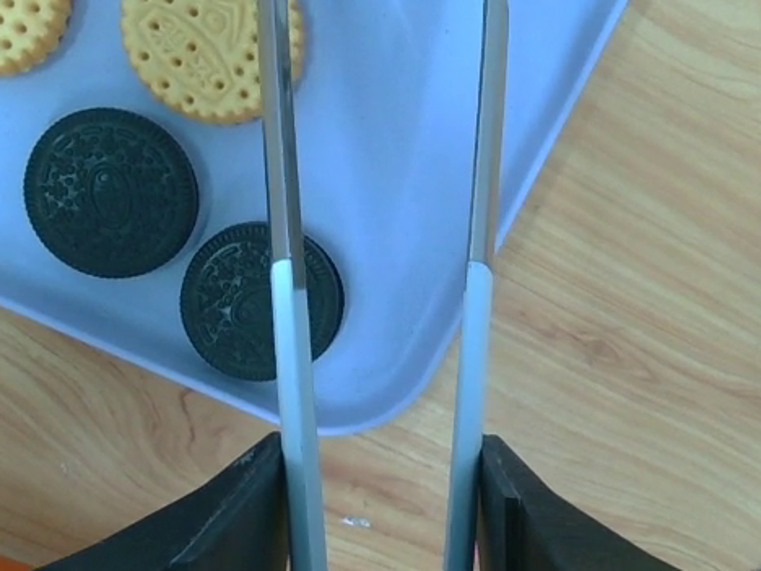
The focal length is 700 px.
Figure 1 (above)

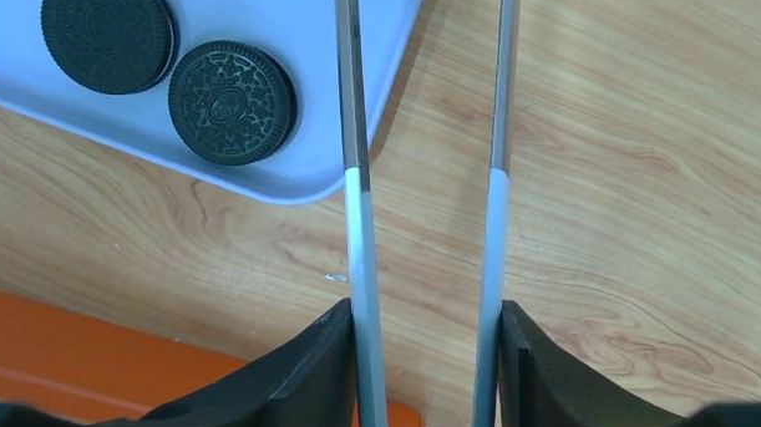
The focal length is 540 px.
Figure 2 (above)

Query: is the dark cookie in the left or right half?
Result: Left
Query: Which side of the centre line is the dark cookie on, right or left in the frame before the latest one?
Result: Left
